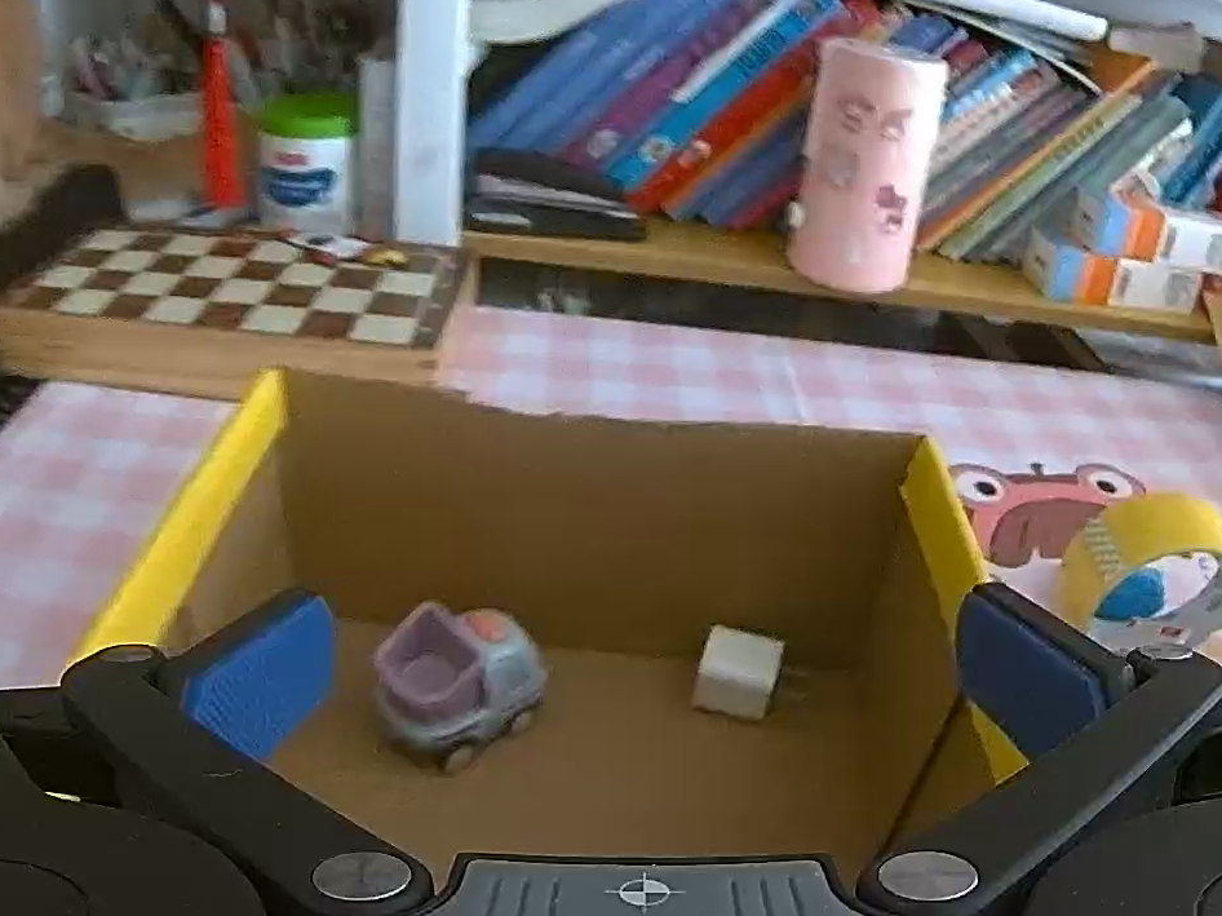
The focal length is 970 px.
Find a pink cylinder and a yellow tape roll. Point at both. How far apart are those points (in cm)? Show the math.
Pink cylinder: at (877, 101), depth ≈ 59.5 cm
Yellow tape roll: at (1136, 532), depth ≈ 37.2 cm
Gap in the image plane ≈ 24.8 cm
Depth gap = 59.5 - 37.2 = 22.3 cm
Total distance = sqrt(gap in the image plane^2 + depth gap^2) = sqrt(24.8^2 + 22.3^2) = 33.4 cm
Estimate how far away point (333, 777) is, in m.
0.304
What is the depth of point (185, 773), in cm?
7.0
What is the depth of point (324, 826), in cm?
6.5
